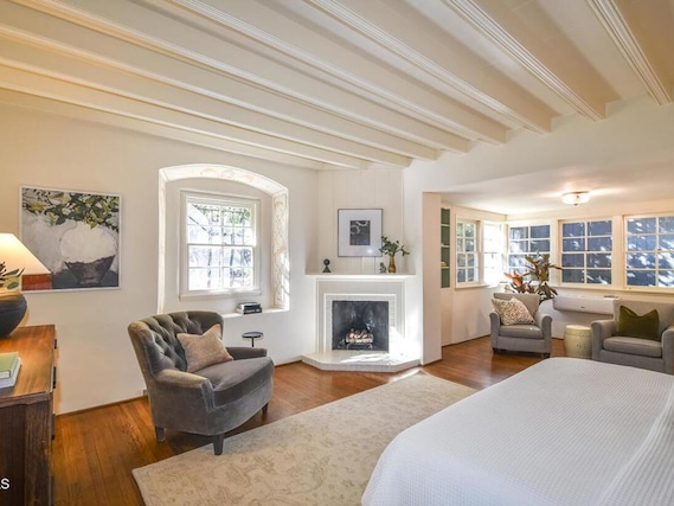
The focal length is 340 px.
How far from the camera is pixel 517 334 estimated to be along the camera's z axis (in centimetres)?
484

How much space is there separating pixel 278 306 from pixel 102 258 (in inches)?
83.0

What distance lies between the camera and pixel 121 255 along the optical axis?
128 inches

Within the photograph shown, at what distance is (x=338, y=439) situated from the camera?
261 centimetres

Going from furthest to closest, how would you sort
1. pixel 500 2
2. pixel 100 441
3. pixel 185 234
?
pixel 185 234
pixel 100 441
pixel 500 2

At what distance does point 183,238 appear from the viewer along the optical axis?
3.99 m

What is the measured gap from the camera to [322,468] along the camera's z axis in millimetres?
2244

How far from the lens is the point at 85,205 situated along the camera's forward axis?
3.08 metres

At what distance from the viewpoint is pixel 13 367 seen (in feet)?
4.47

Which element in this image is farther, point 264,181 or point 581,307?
point 581,307

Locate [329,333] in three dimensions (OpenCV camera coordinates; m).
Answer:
(-0.10, 1.10, 4.69)

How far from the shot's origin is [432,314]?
458 cm

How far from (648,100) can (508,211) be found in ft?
11.9

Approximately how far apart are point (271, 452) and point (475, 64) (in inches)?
119

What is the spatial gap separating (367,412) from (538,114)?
3045 millimetres

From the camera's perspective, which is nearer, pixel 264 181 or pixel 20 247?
pixel 20 247

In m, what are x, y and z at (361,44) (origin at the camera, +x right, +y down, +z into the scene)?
(0.15, -1.27, 2.10)

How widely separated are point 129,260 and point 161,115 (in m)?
1.38

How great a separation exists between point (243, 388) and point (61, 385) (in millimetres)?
1742

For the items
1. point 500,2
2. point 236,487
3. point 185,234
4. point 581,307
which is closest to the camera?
point 500,2

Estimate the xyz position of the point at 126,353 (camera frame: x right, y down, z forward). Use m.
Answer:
(-2.00, 0.96, 3.27)

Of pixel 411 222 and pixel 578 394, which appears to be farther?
pixel 411 222

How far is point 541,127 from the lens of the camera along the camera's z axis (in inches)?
123
